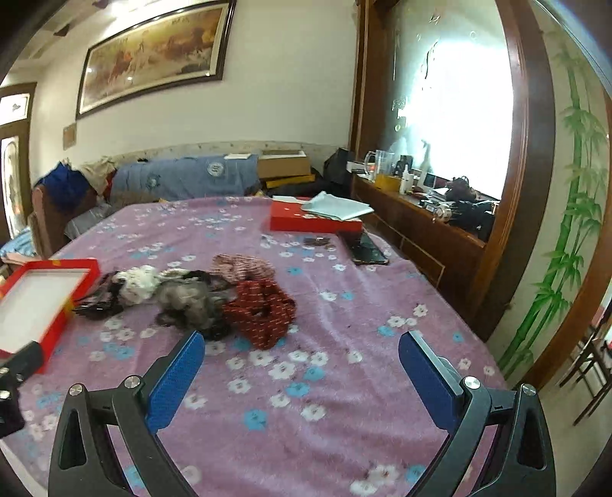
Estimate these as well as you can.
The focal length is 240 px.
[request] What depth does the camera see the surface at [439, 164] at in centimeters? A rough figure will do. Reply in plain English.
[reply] Seen from the camera, the surface at [439, 164] lies at a depth of 77 cm.
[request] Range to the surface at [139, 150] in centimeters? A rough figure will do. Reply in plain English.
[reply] From the lens, the surface at [139, 150] is about 168 cm away.
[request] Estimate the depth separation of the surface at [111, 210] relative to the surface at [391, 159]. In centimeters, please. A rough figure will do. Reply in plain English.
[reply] From the camera, the surface at [111, 210] is more distant than the surface at [391, 159] by 52 cm.
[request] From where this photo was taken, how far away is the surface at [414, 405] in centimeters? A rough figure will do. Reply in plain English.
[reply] In camera coordinates, the surface at [414, 405] has a depth of 19 cm.
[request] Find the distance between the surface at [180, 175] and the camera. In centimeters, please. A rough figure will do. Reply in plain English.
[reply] Seen from the camera, the surface at [180, 175] lies at a depth of 160 cm.
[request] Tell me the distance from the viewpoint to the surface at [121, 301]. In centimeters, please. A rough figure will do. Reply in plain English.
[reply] The z-distance from the camera to the surface at [121, 301] is 26 cm.
